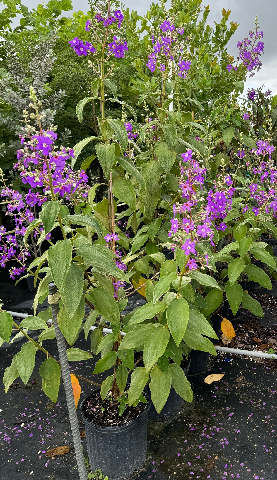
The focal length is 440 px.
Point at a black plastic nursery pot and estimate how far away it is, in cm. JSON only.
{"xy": [168, 404], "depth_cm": 189.8}
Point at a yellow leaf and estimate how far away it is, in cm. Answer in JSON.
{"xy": [75, 389], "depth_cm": 161.5}
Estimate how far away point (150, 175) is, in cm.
171.8
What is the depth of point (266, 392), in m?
2.083
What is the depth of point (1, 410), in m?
2.058
